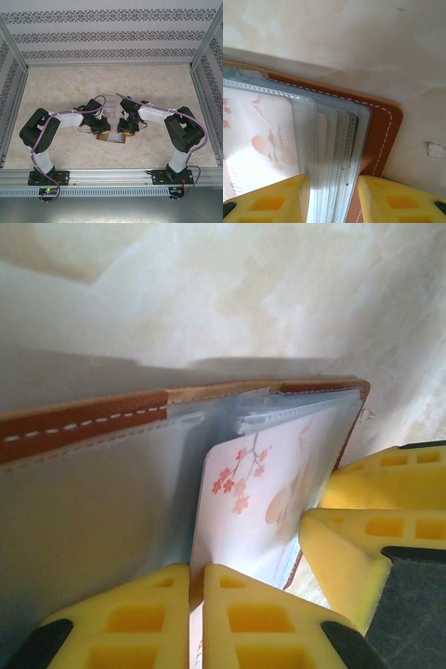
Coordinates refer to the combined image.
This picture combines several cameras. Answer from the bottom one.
How far off is the spot at pixel [362, 526] from whoever took this picture? 11.3 cm
Depth to the spot at pixel [192, 343], please. 7.7 cm
how about the credit card located at [252, 501], is it farther than 7 cm from the camera
Reply YES or NO. YES
At what distance from the camera does the spot at pixel [310, 552] appear? 12.8 cm
Depth check: which is nearer the camera, the spot at pixel [9, 648] or the spot at pixel [270, 356]? the spot at pixel [9, 648]
